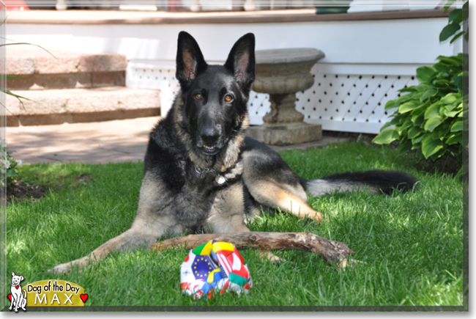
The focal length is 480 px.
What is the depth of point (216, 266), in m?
2.43
